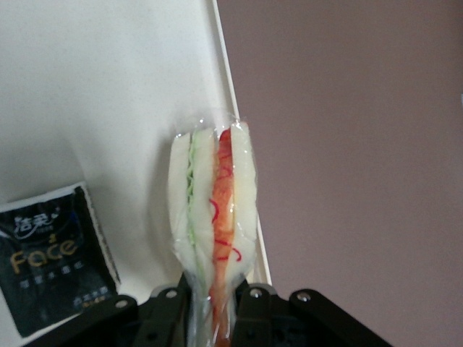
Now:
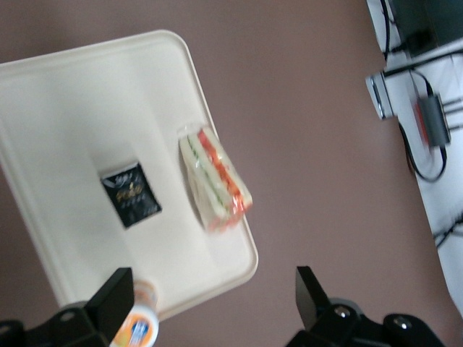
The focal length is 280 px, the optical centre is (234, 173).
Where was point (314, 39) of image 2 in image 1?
[404, 20]
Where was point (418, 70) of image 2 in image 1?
out of view
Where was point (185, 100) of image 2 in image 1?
[194, 76]
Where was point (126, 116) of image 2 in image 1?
[71, 86]
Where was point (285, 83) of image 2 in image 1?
[358, 79]
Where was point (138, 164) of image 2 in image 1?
[79, 188]
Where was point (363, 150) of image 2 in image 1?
[451, 201]
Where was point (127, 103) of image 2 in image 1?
[77, 60]
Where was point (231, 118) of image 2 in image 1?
[271, 123]
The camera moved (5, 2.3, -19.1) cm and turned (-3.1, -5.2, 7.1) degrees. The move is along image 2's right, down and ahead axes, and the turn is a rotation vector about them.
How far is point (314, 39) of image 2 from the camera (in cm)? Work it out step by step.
In image 1: (404, 20)
Lens distortion: small
With the camera's turn undone = (404, 20) rotated by (3.1, 5.2, -7.1) degrees = (424, -34)
Parallax in x = 424 - 314 = 110 px
Pixels from centre = 424 - 234 = 190 px
Depth = (focal length × move right - pixels from centre × move ahead) / parallax = (280 × 5 - 190 × (-19.1)) / 110 = (1400 - (-3629)) / 110 = 5029 / 110 = 45.7 cm
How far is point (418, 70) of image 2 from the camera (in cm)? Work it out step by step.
In image 1: out of view, so can't triangulate
Depth by eye ≈ 49.8 cm
